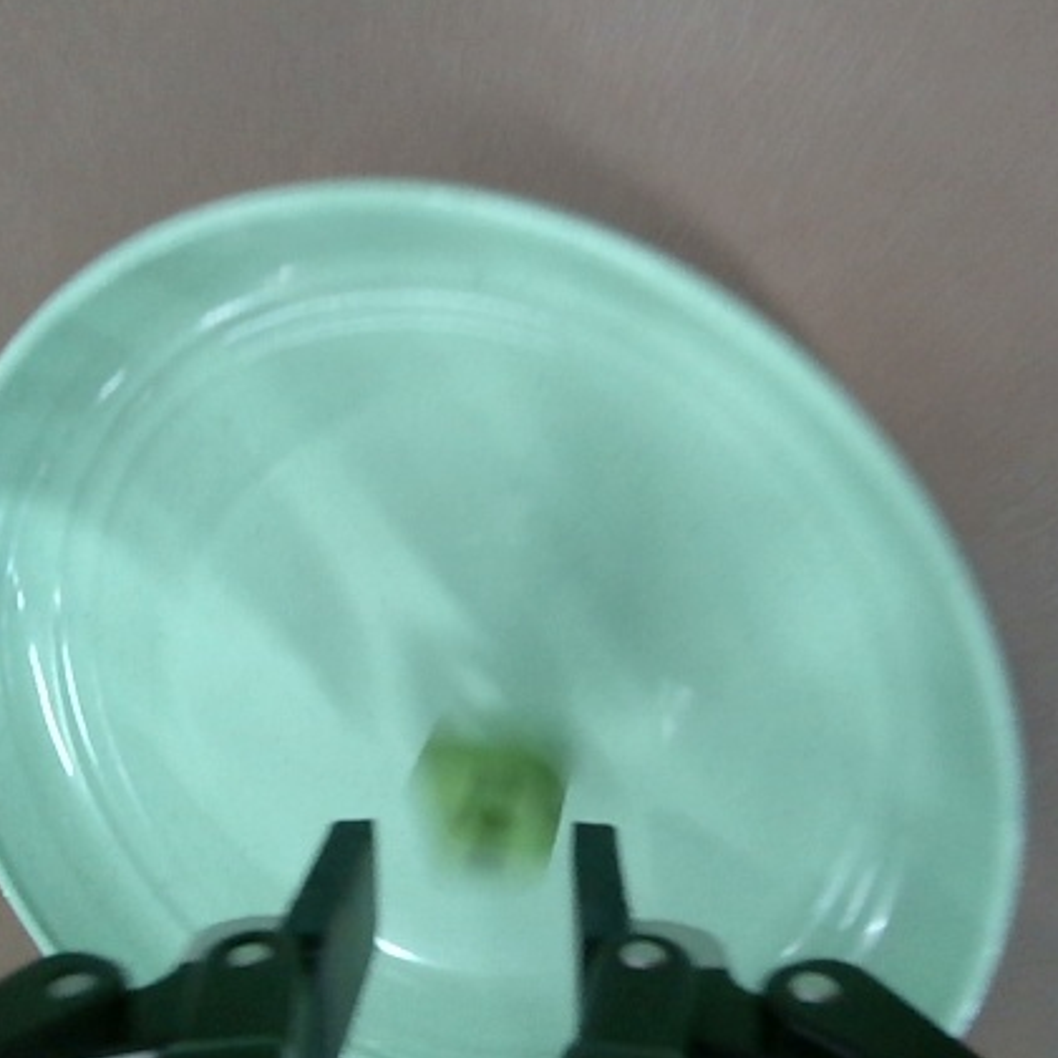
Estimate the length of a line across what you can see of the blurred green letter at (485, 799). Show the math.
Actual size: about 2.8 cm
Opposite edges: (471, 866), (504, 716)
Size in the image = sqrt((504 - 471)^2 + (866 - 716)^2) = 154 px
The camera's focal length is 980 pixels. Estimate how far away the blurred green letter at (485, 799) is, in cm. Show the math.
Distance from the camera = focal length * actual size / size in the image = 980 * 2.8 / 154 = 17.8 cm
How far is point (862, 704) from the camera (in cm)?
16.4
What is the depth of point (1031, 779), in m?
0.167
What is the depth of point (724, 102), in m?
0.147
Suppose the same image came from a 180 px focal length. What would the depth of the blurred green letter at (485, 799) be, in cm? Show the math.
Distance from the camera = focal length * actual size / size in the image = 180 * 2.8 / 154 = 3.3 cm
